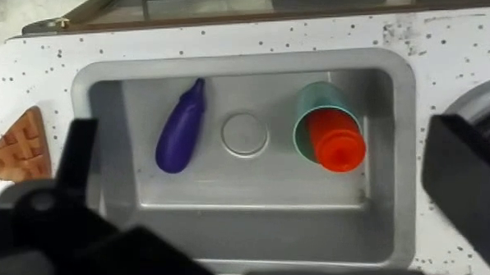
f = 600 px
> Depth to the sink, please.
The depth is 440 mm.
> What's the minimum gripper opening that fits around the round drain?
39 mm wide.
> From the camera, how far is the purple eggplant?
Its depth is about 526 mm.
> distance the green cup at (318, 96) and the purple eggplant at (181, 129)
Roughly 123 mm in a straight line.
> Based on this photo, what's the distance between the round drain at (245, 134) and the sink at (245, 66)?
112 mm or so.
